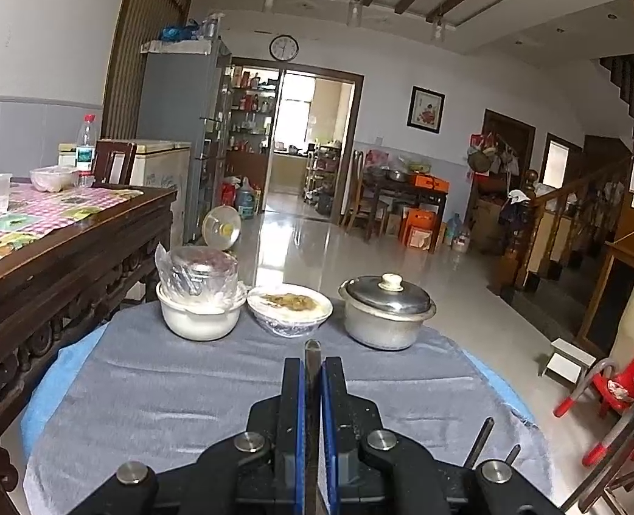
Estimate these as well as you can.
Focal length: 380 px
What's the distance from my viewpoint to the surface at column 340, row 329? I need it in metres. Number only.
0.85
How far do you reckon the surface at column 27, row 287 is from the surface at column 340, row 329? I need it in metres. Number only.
0.65
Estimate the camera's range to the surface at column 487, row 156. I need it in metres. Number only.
4.94
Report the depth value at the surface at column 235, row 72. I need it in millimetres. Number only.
4509
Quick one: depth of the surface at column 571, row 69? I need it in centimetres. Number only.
394
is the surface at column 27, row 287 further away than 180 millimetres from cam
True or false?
true
